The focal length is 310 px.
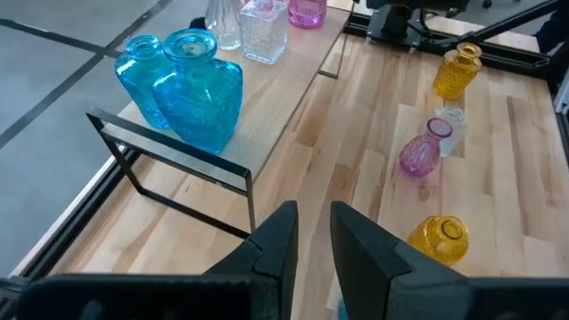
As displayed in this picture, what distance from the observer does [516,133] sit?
0.587 m

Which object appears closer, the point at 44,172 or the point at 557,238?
the point at 557,238

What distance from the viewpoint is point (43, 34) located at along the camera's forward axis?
2094mm

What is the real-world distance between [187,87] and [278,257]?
242 mm

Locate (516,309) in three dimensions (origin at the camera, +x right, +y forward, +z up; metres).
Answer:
(0.028, 0.036, -0.018)

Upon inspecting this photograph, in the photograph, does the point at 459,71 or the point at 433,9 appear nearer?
the point at 433,9

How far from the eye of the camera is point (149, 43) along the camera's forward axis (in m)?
0.308

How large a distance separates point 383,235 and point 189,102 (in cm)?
24.4

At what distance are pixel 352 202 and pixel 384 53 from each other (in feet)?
1.366

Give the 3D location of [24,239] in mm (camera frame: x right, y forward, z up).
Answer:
(-1078, 1273, -327)

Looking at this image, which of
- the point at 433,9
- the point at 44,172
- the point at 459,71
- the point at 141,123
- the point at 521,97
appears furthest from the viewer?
the point at 44,172

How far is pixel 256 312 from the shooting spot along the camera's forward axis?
0.117 feet

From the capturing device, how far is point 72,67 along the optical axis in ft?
6.277

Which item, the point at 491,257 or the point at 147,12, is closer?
the point at 491,257

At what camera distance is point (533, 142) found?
1.887 feet

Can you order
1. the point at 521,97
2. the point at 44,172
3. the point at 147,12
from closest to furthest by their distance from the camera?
the point at 521,97 < the point at 44,172 < the point at 147,12

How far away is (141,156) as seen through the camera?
0.522 meters

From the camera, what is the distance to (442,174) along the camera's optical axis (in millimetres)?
525

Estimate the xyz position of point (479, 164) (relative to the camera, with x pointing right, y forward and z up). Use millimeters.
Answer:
(351, 540, -8)

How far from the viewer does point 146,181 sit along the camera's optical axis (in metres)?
0.495

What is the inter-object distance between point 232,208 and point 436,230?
285 mm

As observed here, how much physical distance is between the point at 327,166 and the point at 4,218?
1.528 m

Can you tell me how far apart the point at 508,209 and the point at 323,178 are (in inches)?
11.98
